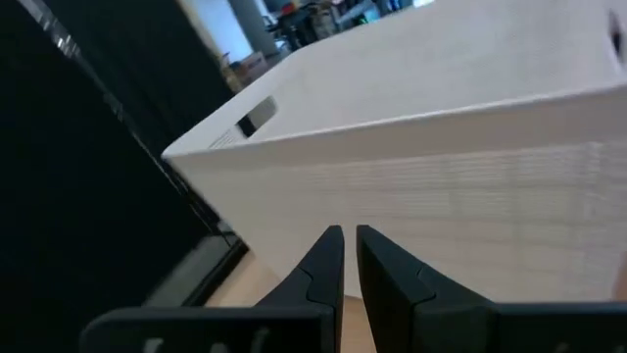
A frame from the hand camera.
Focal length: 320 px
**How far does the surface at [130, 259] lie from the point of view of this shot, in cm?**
179.9 centimeters

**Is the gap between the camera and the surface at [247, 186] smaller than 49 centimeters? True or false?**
True

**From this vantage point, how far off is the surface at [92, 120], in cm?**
164.5 centimeters

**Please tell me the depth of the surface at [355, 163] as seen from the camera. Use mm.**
184 millimeters

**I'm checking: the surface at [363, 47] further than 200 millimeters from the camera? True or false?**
True

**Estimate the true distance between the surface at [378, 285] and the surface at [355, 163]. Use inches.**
4.4 inches

